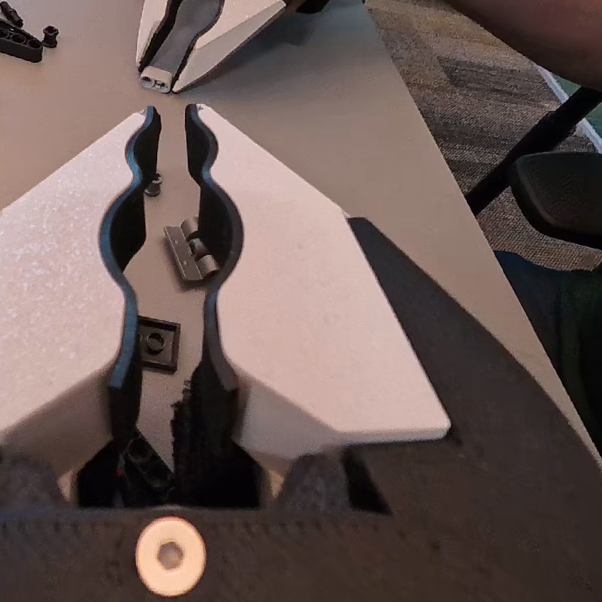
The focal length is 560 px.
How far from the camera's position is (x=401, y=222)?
0.27 metres

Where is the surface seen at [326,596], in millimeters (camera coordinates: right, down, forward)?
(1, 23, 55)

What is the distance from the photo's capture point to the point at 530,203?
43.1cm

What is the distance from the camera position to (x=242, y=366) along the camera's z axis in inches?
2.92

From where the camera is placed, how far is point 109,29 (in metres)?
0.25

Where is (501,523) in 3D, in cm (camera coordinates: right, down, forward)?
(1.8, 2.0, 6.8)

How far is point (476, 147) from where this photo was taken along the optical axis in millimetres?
1703

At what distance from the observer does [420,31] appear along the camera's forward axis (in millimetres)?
1944

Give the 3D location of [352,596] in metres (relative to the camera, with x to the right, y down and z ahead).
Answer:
(0.003, 0.023, 0.056)

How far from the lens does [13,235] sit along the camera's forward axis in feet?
0.27

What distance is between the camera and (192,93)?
25.4cm

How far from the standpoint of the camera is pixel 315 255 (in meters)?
0.09
